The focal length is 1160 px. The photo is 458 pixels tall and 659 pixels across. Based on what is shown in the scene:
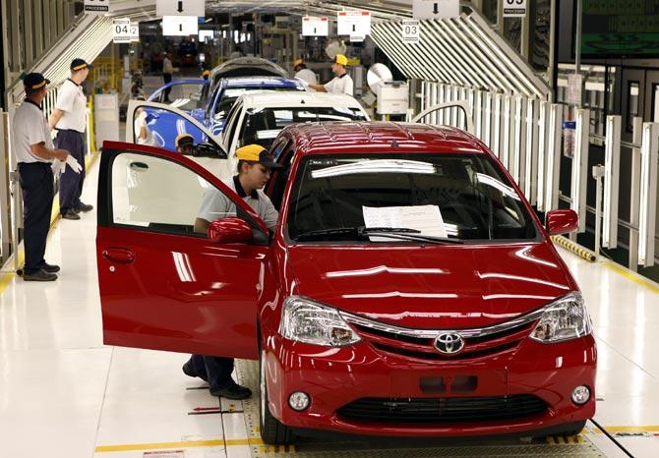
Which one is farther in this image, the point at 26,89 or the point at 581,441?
the point at 26,89

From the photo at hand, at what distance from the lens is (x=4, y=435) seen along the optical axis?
619cm

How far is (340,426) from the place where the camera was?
5.11m

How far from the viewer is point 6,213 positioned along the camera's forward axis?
1120 cm

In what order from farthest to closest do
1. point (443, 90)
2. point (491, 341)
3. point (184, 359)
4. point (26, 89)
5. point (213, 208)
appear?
1. point (443, 90)
2. point (26, 89)
3. point (184, 359)
4. point (213, 208)
5. point (491, 341)

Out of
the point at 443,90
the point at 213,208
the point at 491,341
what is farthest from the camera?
the point at 443,90

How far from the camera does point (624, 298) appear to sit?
968cm

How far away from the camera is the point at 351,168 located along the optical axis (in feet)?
20.5

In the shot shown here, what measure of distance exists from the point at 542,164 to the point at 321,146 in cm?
751

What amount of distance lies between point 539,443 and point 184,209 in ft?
30.0

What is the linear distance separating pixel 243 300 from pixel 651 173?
5.48m

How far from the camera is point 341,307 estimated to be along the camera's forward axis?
5.14m

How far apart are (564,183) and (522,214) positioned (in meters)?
13.0

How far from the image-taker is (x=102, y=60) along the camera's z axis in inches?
1378

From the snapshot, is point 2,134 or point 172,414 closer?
point 172,414

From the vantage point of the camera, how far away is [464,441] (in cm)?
520

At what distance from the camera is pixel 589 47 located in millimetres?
17125

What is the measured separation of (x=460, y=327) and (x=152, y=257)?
1.91 meters

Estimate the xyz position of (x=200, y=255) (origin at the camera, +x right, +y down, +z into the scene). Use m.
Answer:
(-0.69, 0.14, 6.16)

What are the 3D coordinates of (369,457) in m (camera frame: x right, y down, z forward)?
(0.20, 1.13, 5.71)

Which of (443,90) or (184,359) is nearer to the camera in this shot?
(184,359)

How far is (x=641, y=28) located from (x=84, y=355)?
1275 cm

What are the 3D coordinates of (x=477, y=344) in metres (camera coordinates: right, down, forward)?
(0.65, 0.51, 5.07)
